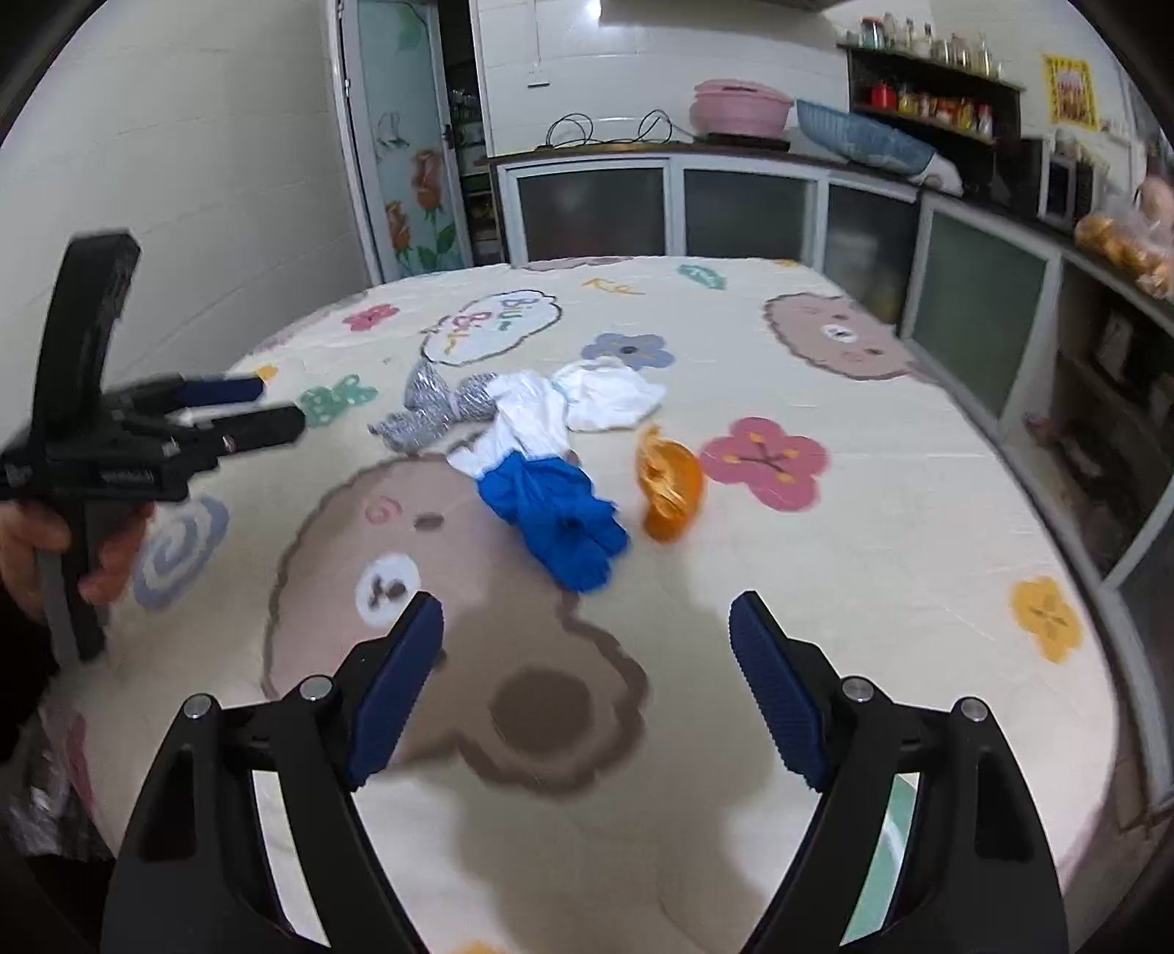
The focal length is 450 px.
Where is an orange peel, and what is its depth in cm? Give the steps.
Position in the image: (668, 481)
Endpoints: (666, 439), (679, 538)
Apparent size = √((679 − 666)² + (538 − 439)²) = 100 px
True size ≈ 5.2 cm
Distance = focal length × true size ÷ apparent size = 450 × 5.2 ÷ 100 = 23.4 cm
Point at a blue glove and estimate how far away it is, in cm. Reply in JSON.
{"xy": [557, 514], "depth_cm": 21.3}
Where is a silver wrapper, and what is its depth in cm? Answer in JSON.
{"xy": [434, 410], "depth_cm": 28.7}
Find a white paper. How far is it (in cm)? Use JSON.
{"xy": [556, 408], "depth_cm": 27.8}
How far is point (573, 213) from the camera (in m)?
1.18
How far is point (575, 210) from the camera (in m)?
1.17
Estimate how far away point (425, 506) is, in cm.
25.2
